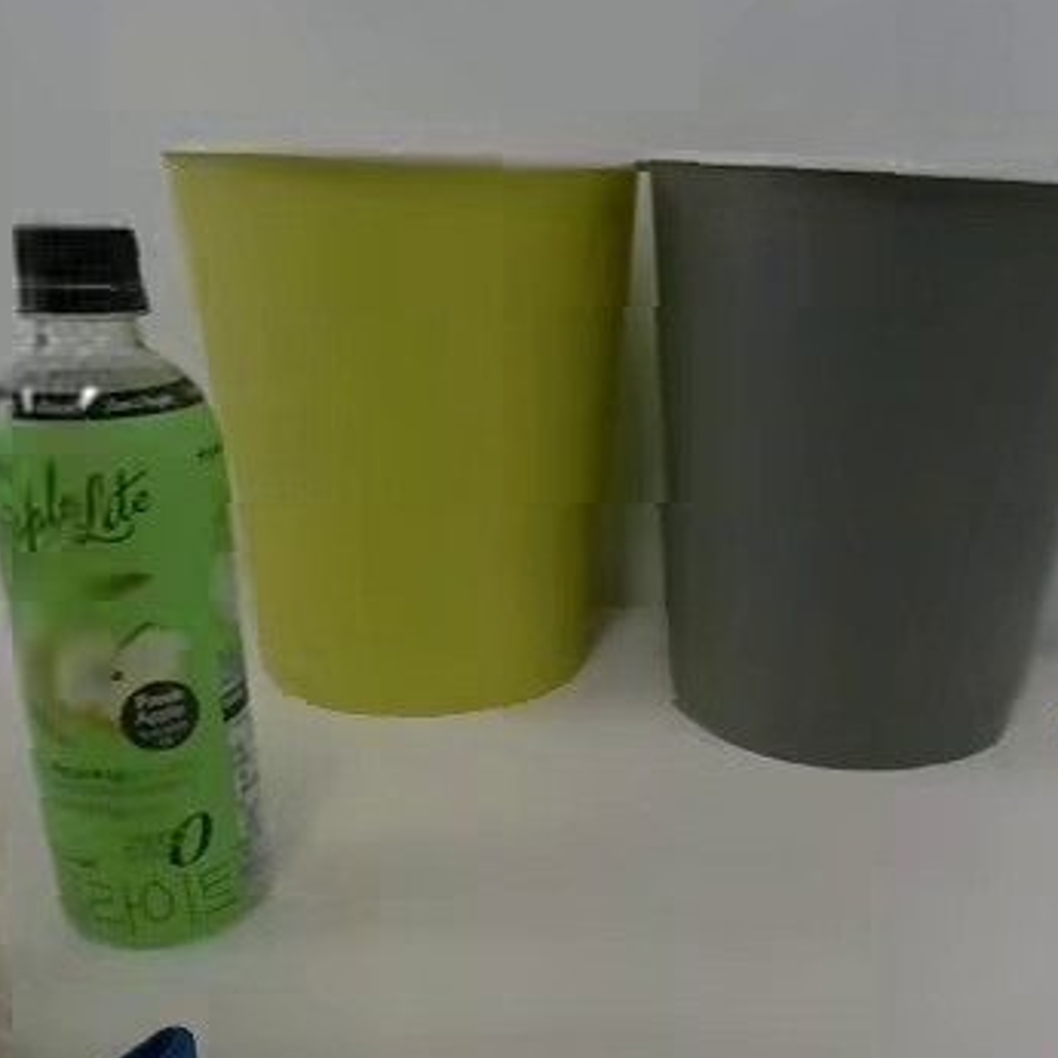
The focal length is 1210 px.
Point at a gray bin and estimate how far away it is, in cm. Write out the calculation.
Location: (878, 449)
Edge pixels: (872, 769), (905, 175)
Size in the image = sqrt((905 - 872)^2 + (769 - 175)^2) = 595 px
Actual size: about 22.9 cm
Distance = focal length * actual size / size in the image = 1210 * 22.9 / 595 = 46.6 cm
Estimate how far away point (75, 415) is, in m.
0.31
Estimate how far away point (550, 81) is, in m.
0.57
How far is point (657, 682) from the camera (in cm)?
58.1
